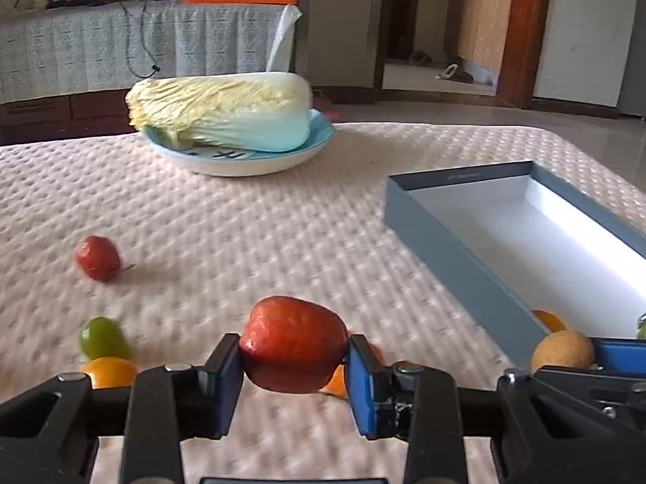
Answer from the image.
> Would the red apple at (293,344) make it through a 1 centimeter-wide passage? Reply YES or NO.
NO
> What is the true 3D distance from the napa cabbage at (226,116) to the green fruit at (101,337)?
28.6 centimeters
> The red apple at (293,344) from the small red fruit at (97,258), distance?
21.5 centimeters
